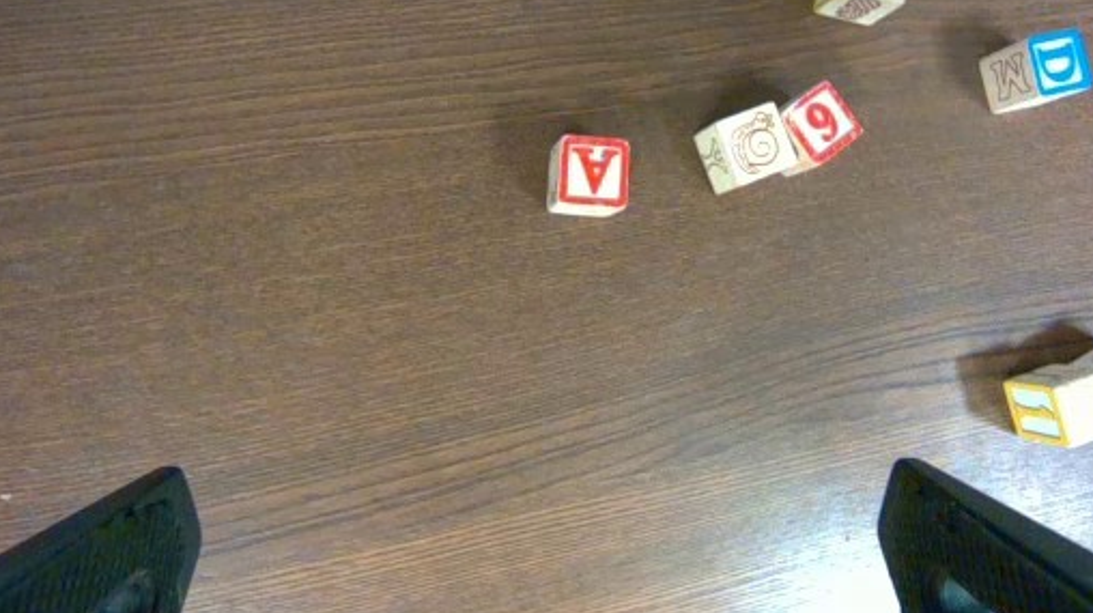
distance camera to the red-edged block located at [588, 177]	29.5 centimeters
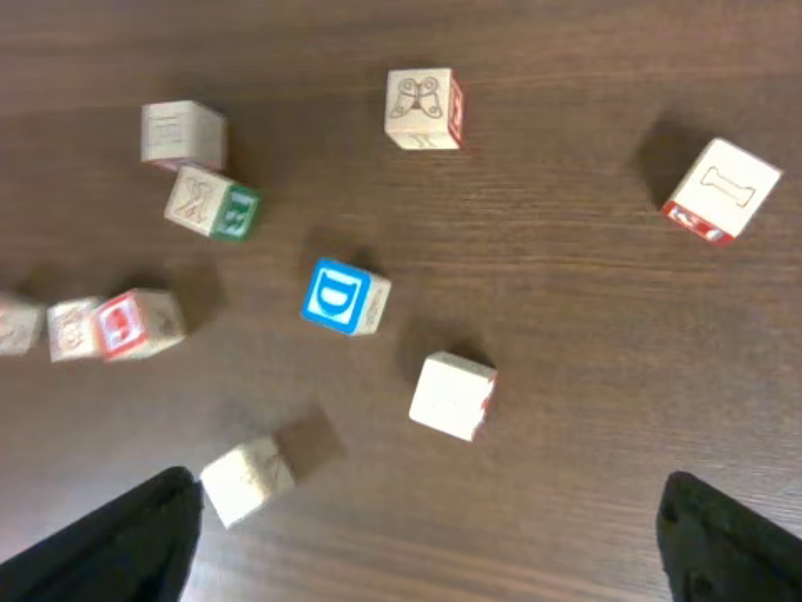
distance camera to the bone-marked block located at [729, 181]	21.9 centimeters
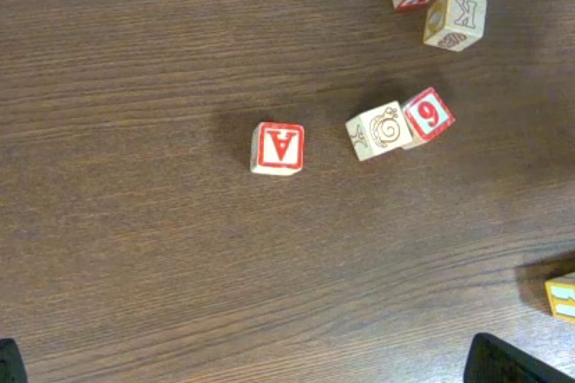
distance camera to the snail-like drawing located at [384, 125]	30.6 centimeters
